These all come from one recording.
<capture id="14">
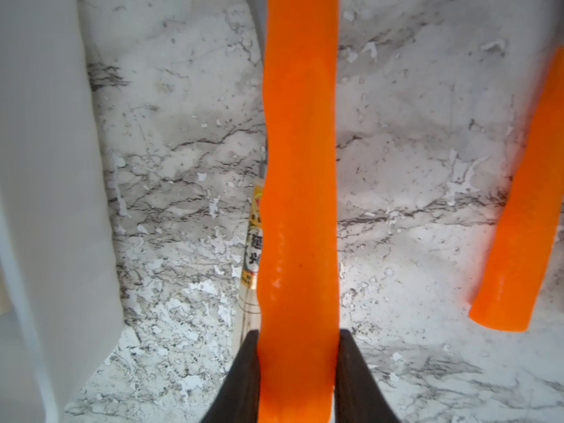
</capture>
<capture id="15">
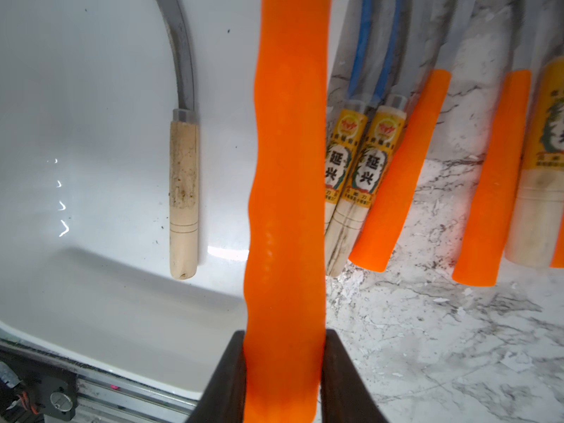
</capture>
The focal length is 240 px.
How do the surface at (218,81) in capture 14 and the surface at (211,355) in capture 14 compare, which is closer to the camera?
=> the surface at (218,81) in capture 14
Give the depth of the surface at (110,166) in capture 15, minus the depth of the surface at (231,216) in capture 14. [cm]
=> 4.6 centimeters
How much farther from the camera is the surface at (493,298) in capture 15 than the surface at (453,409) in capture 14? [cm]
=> 2.9 centimeters
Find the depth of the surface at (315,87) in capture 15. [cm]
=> 8.0 centimeters
